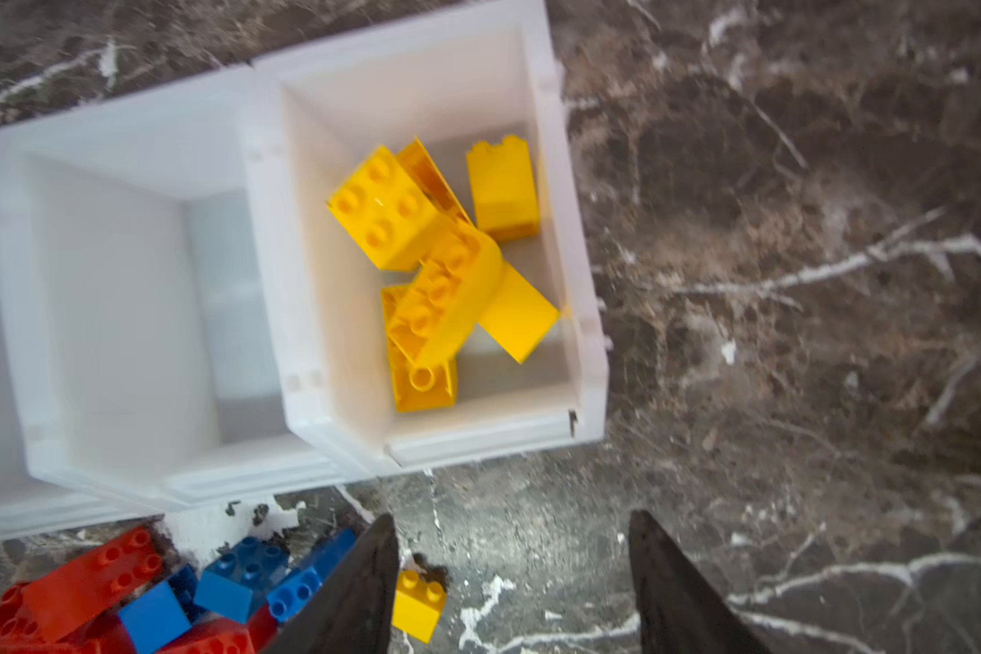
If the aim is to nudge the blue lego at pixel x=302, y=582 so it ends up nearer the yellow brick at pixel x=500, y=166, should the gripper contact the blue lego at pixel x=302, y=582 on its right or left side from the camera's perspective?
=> left
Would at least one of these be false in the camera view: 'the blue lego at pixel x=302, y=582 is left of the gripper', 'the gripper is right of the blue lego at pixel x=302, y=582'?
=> no
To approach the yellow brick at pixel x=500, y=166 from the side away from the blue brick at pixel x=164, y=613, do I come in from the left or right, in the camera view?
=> right
